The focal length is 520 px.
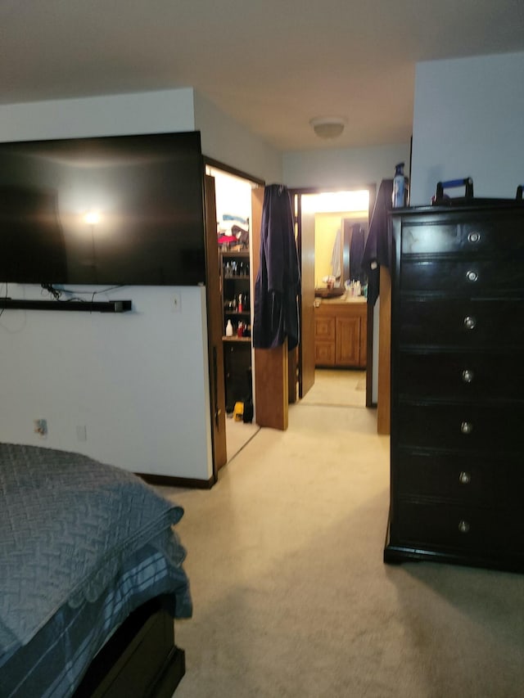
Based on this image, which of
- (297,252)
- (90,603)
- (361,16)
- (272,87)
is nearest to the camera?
(90,603)

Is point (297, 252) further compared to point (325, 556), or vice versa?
point (297, 252)

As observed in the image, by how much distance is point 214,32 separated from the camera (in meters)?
2.13

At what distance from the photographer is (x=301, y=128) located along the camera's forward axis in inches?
148

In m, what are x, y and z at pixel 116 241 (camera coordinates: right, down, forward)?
(-0.88, -0.65, 3.13)

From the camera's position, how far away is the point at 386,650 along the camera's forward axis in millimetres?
1979

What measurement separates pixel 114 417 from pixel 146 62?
2.11m

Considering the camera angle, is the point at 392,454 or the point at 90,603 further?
the point at 392,454

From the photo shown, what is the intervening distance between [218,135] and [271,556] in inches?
97.6

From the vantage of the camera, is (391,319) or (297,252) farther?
(297,252)

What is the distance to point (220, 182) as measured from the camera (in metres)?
4.95

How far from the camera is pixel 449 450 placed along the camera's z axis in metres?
2.40

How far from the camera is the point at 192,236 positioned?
3.04 metres

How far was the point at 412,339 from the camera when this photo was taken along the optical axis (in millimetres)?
2354

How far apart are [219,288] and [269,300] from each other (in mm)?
715

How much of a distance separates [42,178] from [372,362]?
124 inches

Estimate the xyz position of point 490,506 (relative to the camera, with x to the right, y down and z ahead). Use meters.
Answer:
(1.06, 0.73, 2.38)

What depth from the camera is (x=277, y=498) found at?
3213 millimetres

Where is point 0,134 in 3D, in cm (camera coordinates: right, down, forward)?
(-165, -136, 326)

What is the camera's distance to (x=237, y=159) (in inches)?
140

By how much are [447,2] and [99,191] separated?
6.84 ft

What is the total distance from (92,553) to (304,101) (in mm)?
2764

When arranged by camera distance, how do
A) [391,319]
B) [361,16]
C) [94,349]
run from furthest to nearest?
[94,349]
[391,319]
[361,16]
